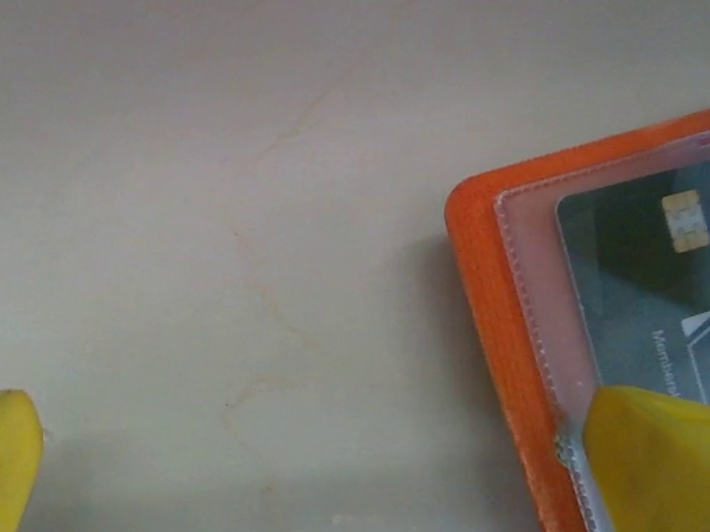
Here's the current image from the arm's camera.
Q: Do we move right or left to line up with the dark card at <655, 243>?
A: Right
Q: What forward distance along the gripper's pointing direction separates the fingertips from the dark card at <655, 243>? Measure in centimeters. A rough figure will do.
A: 2 cm
